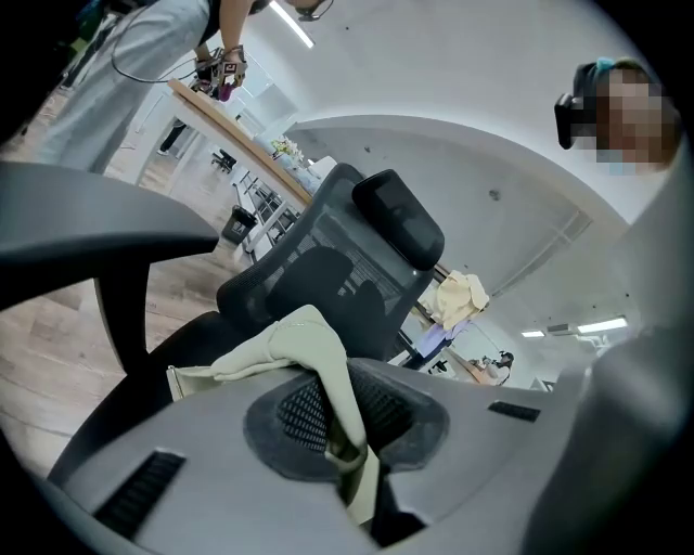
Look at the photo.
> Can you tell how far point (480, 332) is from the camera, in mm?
4269 millimeters
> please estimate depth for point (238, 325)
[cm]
31.7 centimeters
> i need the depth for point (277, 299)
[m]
0.350 meters
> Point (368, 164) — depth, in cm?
386.8 centimeters
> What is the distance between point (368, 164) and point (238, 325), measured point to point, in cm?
484.1 centimeters
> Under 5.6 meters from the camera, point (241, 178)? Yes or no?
yes
